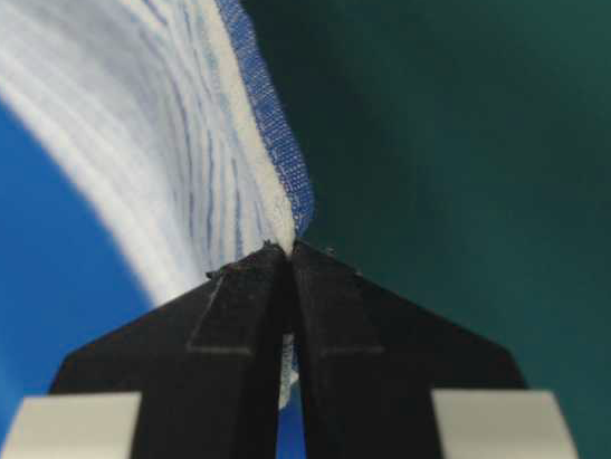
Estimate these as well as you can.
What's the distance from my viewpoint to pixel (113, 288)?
Approximately 41.8 cm.
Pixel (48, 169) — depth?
The depth is 44.1 cm.
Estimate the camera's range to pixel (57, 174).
Roughly 44.1 cm.
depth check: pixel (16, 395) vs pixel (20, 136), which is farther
It's pixel (20, 136).
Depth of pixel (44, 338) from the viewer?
About 39.3 cm from the camera.
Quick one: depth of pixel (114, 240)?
Maybe 43.0 cm.
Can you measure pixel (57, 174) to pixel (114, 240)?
Around 5.6 cm.
